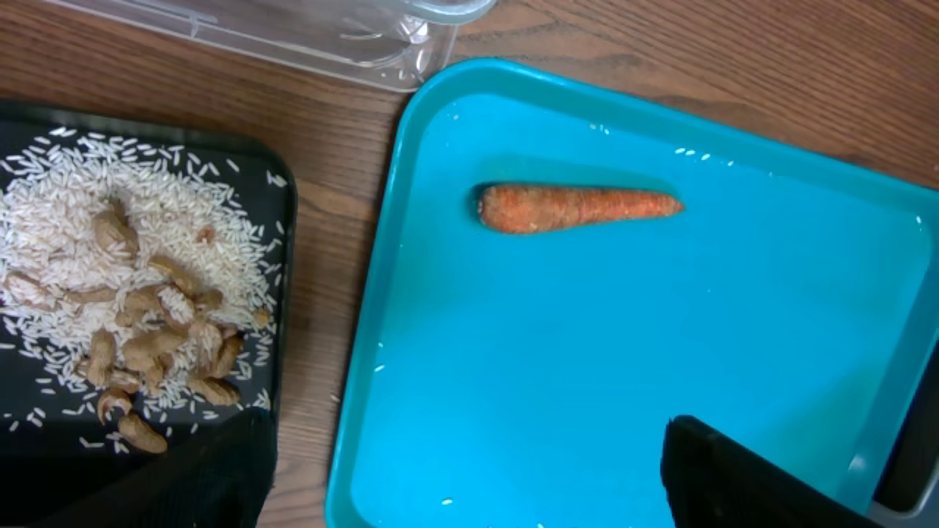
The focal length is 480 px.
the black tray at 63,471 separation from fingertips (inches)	10.8
